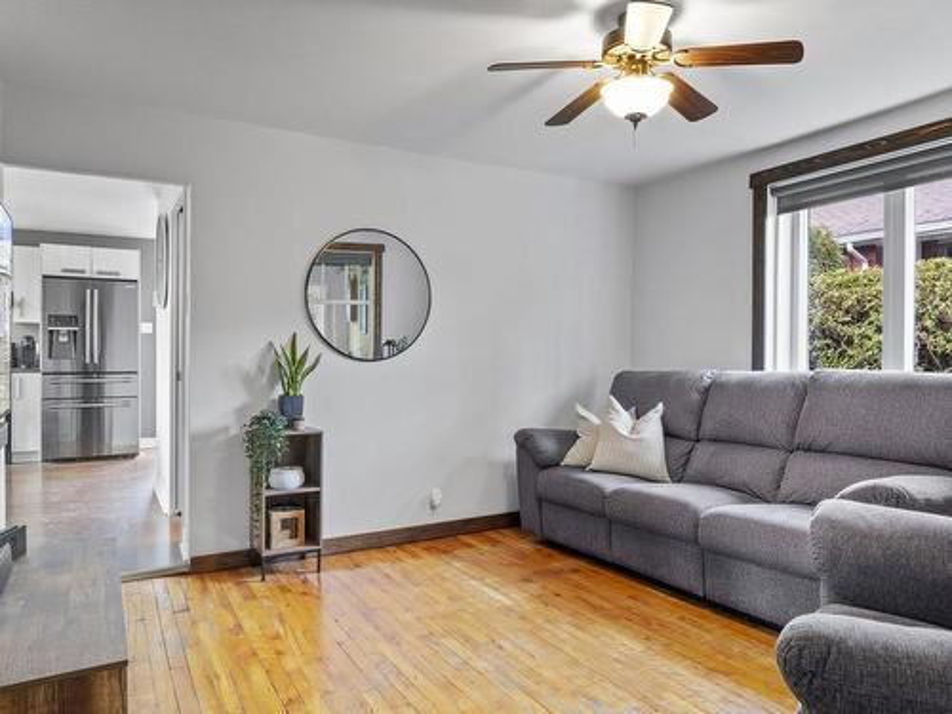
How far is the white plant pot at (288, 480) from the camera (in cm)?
348.1
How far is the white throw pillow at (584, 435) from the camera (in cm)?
404.3
